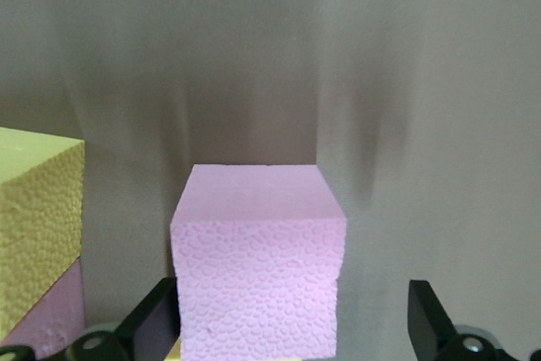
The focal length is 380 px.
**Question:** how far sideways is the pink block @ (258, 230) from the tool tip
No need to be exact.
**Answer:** Around 9 mm to the left.

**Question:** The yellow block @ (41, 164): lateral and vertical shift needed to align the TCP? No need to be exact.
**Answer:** Just 94 mm to the left and 61 mm up.

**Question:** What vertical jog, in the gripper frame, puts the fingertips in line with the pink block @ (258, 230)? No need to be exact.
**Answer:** 42 mm up in the tool frame.

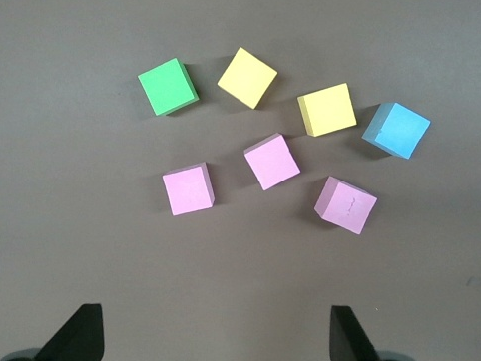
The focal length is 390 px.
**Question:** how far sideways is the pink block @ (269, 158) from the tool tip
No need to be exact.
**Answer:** Around 52 mm to the right.

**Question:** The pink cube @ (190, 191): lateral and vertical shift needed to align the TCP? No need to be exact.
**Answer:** Just 64 mm to the left and 12 mm up.

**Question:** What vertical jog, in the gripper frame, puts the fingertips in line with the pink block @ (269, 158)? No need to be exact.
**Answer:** 62 mm up in the tool frame.

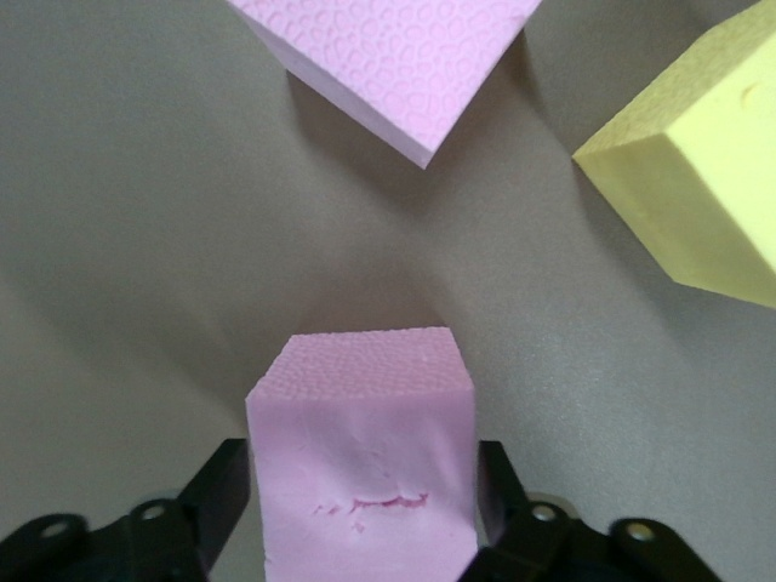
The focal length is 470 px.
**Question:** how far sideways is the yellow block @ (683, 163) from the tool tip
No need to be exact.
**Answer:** Around 80 mm to the right.

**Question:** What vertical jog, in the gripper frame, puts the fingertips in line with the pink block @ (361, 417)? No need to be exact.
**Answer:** 35 mm up in the tool frame.

